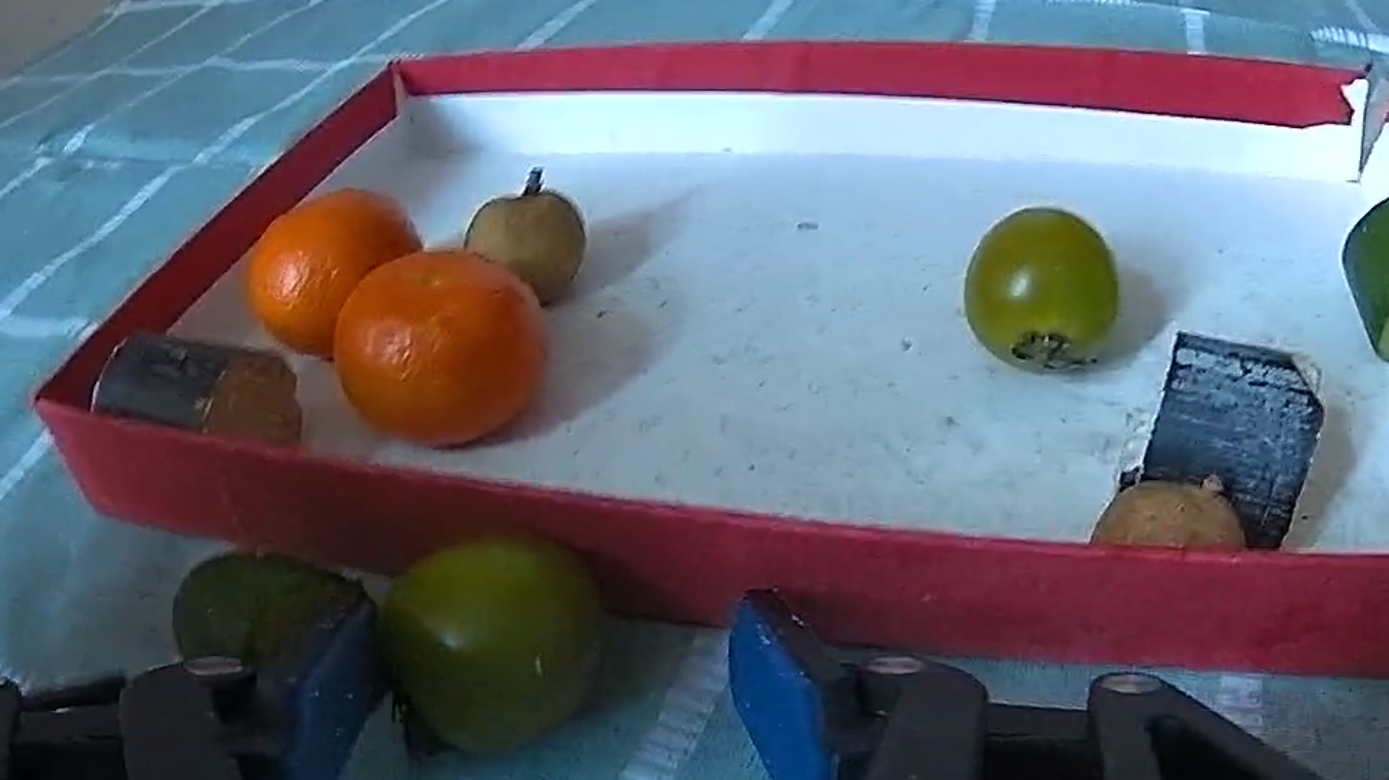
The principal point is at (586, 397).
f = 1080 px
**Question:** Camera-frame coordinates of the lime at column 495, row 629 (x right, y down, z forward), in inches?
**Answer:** -0.3, 1.5, 6.0

